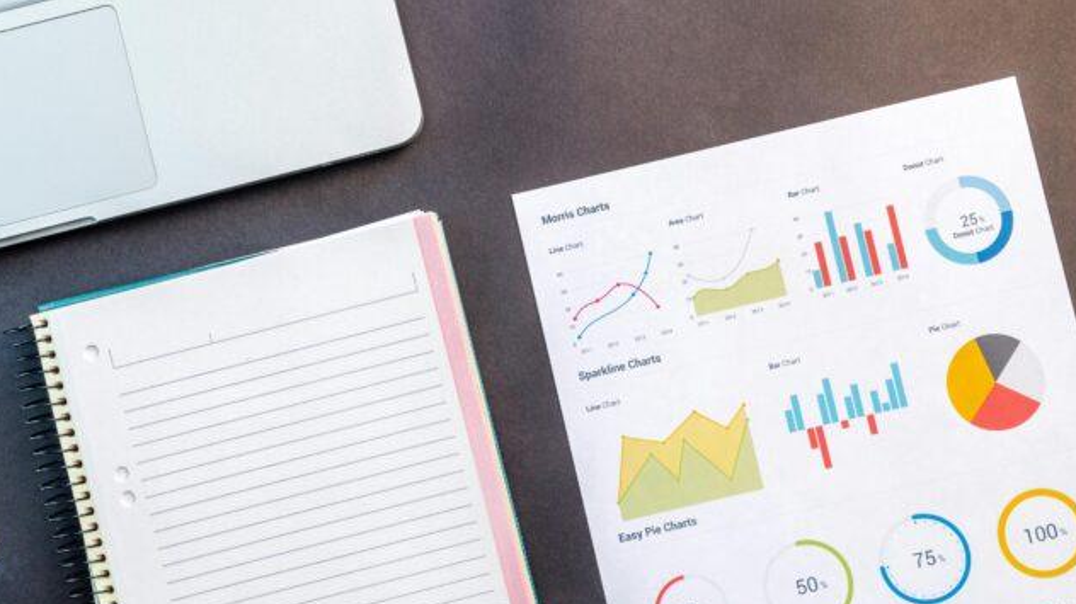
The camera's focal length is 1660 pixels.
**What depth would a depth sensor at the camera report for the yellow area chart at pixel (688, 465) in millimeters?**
Around 678 mm

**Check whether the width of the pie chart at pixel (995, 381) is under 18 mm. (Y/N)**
N

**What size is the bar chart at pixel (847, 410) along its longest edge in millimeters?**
Around 50 mm

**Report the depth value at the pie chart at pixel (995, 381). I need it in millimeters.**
Around 676 mm

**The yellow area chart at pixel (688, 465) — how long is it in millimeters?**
Around 57 mm

